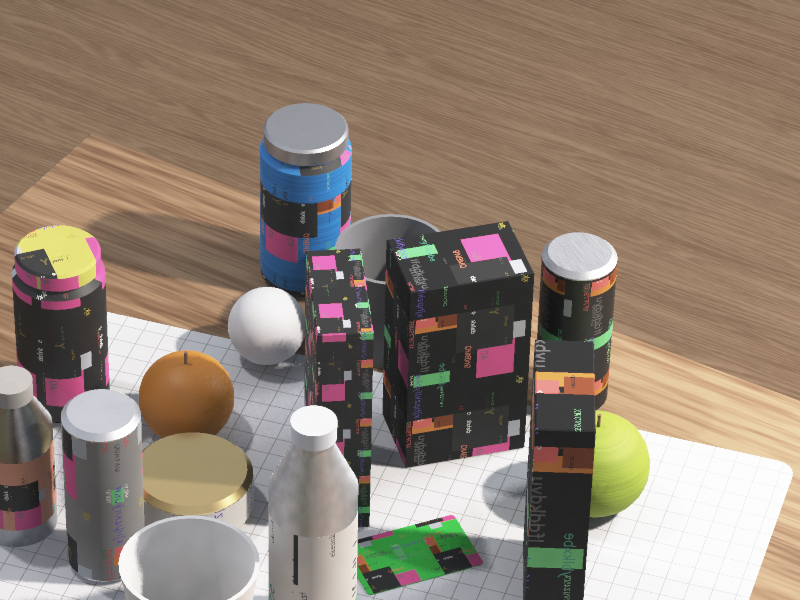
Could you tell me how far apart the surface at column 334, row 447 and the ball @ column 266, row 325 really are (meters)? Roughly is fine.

Approximately 0.3 m

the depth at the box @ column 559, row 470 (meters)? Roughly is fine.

Approximately 2.3 m

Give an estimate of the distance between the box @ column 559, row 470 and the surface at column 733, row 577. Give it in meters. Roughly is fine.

Approximately 0.2 m

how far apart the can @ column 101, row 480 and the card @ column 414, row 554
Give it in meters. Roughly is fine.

Approximately 0.2 m

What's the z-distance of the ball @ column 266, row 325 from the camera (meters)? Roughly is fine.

Approximately 2.6 m

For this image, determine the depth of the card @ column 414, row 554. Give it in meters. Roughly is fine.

Approximately 2.5 m

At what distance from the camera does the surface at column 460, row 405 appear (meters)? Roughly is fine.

Approximately 2.5 m

